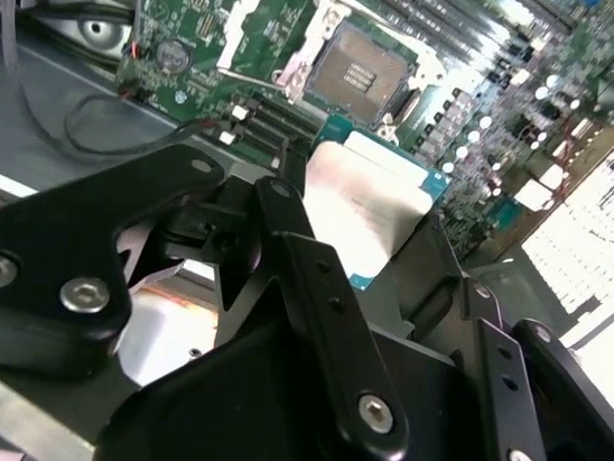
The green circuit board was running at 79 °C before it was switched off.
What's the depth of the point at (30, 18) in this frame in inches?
approximately 11.6 inches
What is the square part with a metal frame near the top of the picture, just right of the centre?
It is an empty CPU socket.
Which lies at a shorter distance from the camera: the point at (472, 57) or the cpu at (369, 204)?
the cpu at (369, 204)
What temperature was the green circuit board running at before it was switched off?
It was running at 79 °C.
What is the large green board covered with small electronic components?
It is a computer motherboard.
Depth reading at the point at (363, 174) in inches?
approximately 5.5 inches
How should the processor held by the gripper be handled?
Hold it by its edges and avoid touching the contacts on its underside.
